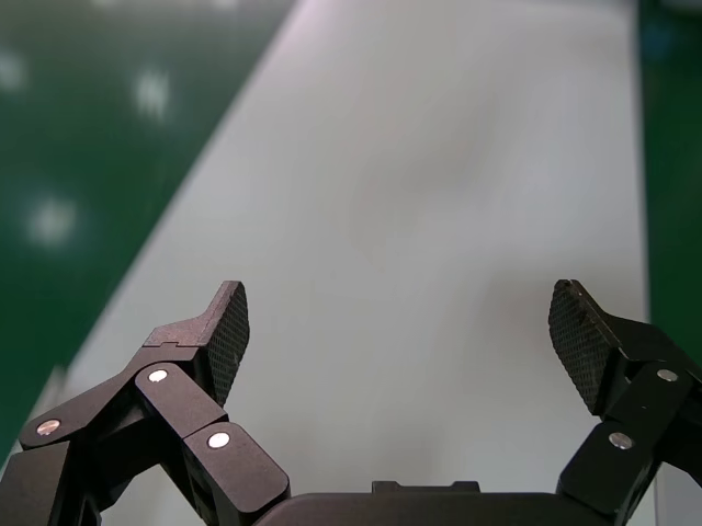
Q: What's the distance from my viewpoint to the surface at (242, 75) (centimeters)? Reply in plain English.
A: In camera coordinates, the surface at (242, 75) has a depth of 69.8 cm.
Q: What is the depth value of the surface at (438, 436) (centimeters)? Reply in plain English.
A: Seen from the camera, the surface at (438, 436) lies at a depth of 46.3 cm.
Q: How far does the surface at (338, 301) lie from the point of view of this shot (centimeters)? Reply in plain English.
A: In this image, the depth of the surface at (338, 301) is roughly 52.8 cm.
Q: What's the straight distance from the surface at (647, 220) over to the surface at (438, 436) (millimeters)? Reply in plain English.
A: The surface at (647, 220) and the surface at (438, 436) sit about 398 mm from each other.
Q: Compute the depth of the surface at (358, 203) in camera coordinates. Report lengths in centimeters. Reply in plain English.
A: The surface at (358, 203) sits 59.6 cm from the camera.
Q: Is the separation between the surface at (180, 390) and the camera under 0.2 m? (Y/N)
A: Y
